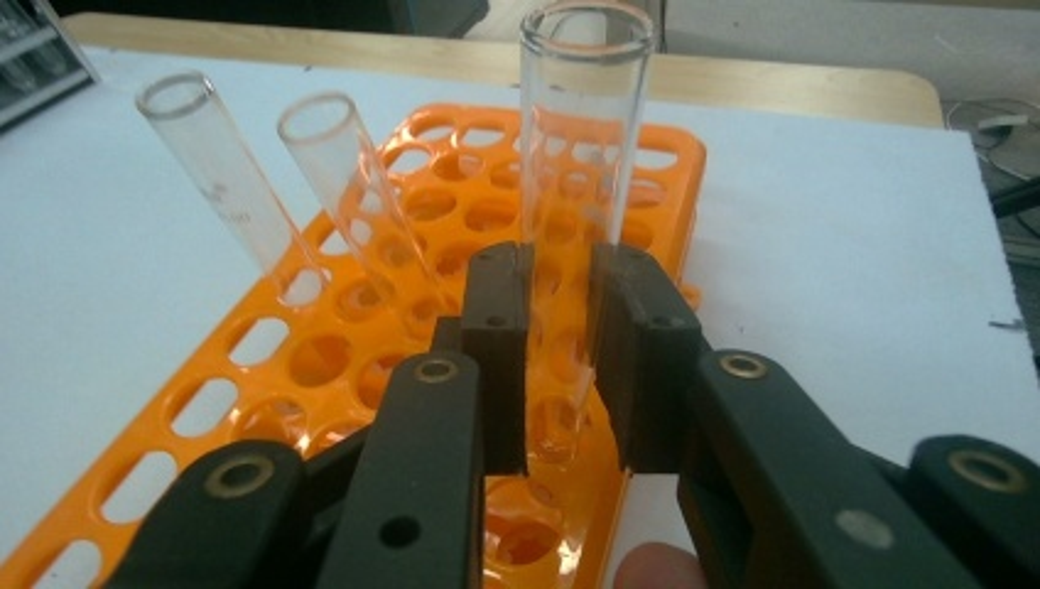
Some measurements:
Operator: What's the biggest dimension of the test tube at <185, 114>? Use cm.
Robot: 6.9
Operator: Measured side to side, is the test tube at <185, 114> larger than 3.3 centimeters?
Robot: no
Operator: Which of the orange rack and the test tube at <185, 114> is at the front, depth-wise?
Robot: test tube
